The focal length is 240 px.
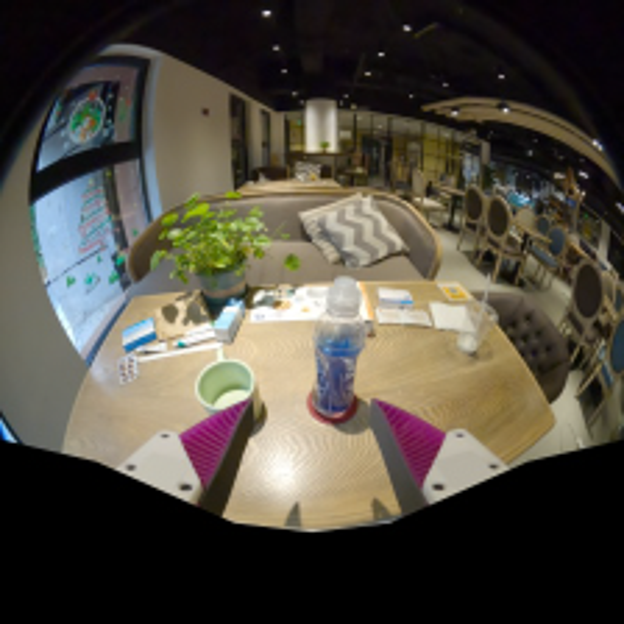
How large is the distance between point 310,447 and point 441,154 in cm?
725.1

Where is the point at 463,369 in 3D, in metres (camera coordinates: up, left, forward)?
(-0.130, -0.333, 0.453)

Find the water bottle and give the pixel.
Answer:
(338, 349)

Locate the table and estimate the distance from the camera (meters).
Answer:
[474,391], 0.403 meters

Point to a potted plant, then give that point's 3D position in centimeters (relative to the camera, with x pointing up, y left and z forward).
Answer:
[215,252], at (13.6, 22.8, 52.5)

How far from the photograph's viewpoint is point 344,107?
417.0 centimetres

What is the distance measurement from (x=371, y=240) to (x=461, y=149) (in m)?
6.508

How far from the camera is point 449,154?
4.812 m

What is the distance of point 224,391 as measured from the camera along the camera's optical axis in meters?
0.405

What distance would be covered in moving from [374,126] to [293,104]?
2095 mm

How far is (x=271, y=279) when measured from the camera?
1.165 meters

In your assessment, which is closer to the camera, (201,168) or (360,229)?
(360,229)

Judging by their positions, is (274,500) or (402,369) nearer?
(274,500)

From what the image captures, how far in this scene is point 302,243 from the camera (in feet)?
4.985

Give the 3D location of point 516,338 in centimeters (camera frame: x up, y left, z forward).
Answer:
(-11.9, -86.8, 75.3)

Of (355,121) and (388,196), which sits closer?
(388,196)

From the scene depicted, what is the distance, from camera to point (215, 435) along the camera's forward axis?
0.319 ft

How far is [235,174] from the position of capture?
11.341 ft

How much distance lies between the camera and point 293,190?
4.753 ft

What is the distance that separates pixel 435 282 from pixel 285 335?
53.7 cm

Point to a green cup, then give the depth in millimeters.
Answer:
(227, 385), 404 millimeters
